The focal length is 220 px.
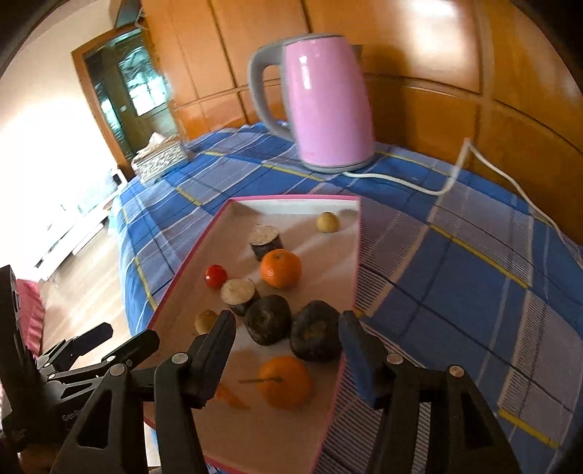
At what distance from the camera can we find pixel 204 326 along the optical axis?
186 mm

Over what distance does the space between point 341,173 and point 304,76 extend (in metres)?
0.17

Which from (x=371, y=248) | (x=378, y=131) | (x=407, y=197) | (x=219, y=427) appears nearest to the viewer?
(x=219, y=427)

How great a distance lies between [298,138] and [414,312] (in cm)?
31.4

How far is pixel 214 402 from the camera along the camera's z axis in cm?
15.4

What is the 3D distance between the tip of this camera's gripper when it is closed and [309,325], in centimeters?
4.0

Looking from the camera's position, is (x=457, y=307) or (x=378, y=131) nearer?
(x=457, y=307)

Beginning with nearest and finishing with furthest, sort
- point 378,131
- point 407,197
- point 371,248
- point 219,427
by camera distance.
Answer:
point 219,427 → point 371,248 → point 407,197 → point 378,131

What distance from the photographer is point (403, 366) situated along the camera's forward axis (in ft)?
0.22

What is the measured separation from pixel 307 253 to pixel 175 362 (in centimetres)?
19.2

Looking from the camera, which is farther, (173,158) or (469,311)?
(173,158)

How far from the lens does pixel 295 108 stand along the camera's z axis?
299 millimetres

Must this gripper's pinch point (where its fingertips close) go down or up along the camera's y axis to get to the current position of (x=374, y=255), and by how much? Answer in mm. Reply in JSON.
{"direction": "up", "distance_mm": 36}

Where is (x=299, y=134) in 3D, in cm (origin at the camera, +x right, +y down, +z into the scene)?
(2.1, -20.1, 33.5)

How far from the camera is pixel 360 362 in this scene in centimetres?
7.8

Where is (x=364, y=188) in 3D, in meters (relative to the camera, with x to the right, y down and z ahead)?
(0.115, -0.098, 0.306)

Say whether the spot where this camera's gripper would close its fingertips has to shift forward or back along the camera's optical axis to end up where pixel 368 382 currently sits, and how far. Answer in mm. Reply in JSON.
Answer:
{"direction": "back", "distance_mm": 62}

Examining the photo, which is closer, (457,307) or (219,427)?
(219,427)

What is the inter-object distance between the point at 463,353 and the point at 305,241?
20.8 centimetres

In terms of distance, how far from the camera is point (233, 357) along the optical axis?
18.0cm

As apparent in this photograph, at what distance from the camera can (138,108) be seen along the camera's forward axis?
2.66 m

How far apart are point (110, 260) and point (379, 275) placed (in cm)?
189.2

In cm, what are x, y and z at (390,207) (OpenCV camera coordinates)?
(13.6, -6.2, 26.9)

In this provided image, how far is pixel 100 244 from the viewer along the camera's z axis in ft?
5.28

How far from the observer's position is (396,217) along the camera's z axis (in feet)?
0.84

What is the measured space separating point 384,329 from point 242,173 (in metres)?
0.39

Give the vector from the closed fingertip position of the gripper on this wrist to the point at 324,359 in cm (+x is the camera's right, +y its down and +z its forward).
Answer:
(2.6, 4.0, 2.0)
